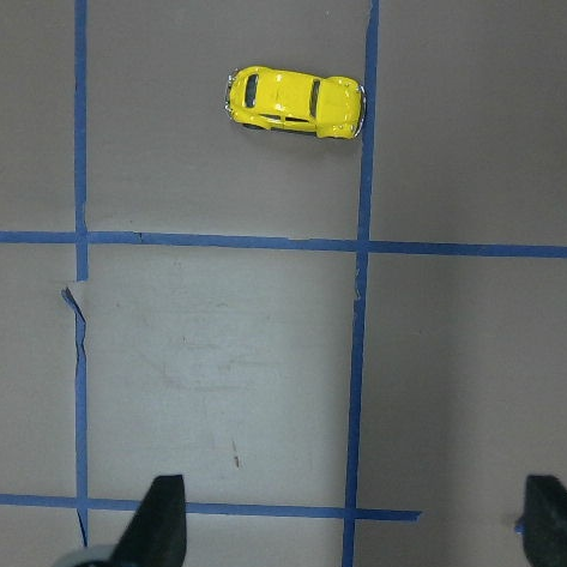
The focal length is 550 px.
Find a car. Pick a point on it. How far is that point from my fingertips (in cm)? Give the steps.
Where the fingertips would meet: at (350, 488), depth: about 16.0 cm
Car: at (265, 98), depth: about 43.5 cm
Ahead = object depth - fingertip depth = 43.5 - 16.0 = 27.5 cm
Right of the fingertips: about -4.6 cm
Down from the fingertips: about -20.6 cm
Distance = sqrt(ahead^2 + right^2 + down^2) = sqrt(27.5^2 + (-4.6)^2 + (-20.6)^2) = 34.7 cm
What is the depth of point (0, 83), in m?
0.463
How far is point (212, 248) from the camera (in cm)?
47.6
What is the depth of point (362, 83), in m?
0.463
